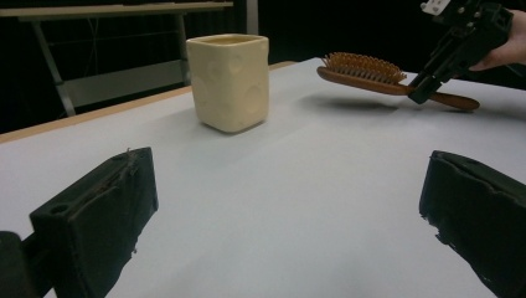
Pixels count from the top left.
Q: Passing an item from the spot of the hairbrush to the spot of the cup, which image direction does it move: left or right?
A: Left.
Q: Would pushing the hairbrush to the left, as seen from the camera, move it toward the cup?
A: Yes.
